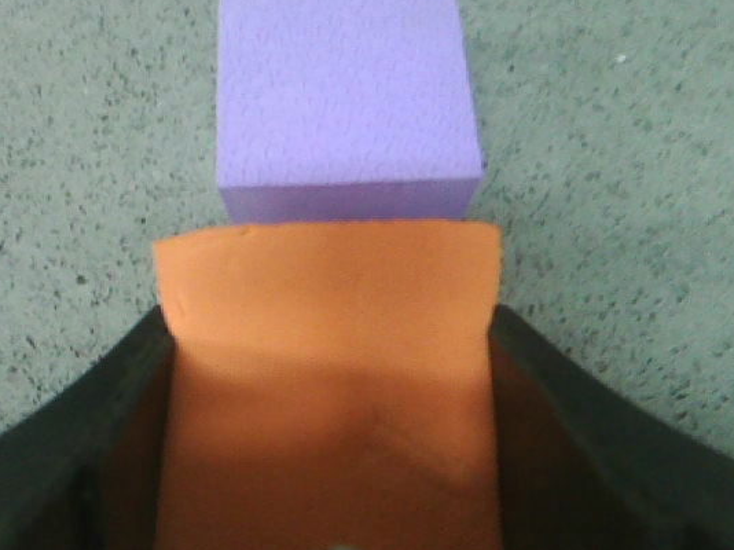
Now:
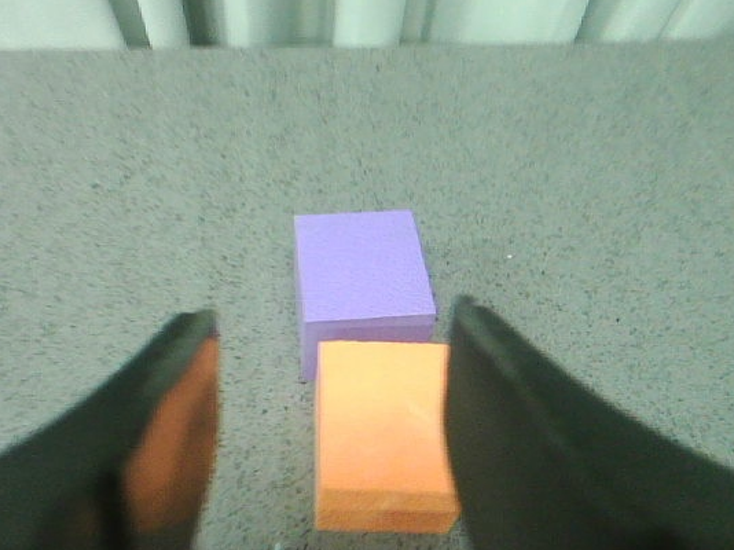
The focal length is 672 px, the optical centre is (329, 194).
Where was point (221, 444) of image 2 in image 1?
hidden
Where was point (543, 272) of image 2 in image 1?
[679, 87]
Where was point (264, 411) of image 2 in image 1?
hidden
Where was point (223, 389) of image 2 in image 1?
[114, 274]
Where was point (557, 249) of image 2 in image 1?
[706, 48]
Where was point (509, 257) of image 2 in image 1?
[620, 60]
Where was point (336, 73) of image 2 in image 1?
out of view
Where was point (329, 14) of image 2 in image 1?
out of view
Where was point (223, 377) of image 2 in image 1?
[115, 254]
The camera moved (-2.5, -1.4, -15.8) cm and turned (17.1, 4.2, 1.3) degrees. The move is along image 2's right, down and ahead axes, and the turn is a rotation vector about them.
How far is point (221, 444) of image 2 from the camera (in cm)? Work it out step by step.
In image 1: hidden, so can't triangulate
Depth ~ 32.3 cm
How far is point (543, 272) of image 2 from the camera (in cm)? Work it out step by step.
In image 1: (679, 87)
Lens distortion: small
Without the rotation = (679, 87) rotated by (-17.1, -4.2, -1.3) degrees = (617, 282)
Parallax in x = 617 - 543 = 74 px
Pixels from centre = 617 - 329 = 288 px
Depth = (focal length * move right - pixels from centre * move ahead) / parallax = (672 * (-2.5) - 288 * (-15.8)) / 74 = (-1680 - (-4550.4)) / 74 = 2870.4 / 74 = 38.8 cm
